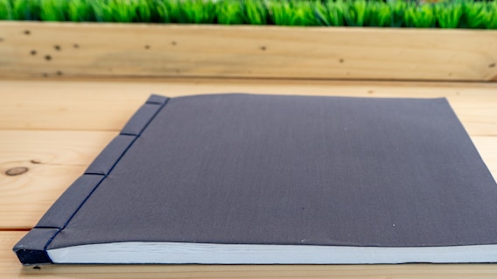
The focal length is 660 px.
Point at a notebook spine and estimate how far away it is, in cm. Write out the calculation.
Position in the image: (85, 186)
Edges: (22, 261), (160, 97)
Size in the image = sqrt((160 - 22)**2 + (261 - 97)**2) = 214 px
True size ~ 10.3 cm
Depth = focal length * true size / size in the image = 660 * 10.3 / 214 = 31.8 cm
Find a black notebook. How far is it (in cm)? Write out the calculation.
Position in the image: (283, 189)
Edges: (45, 213), (493, 182)
Size in the image = sqrt((493 - 45)**2 + (213 - 182)**2) = 449 px
True size ~ 21.3 cm
Depth = focal length * true size / size in the image = 660 * 21.3 / 449 = 31.3 cm
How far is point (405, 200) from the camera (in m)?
0.309
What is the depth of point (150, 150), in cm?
35.2
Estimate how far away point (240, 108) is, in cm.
39.6
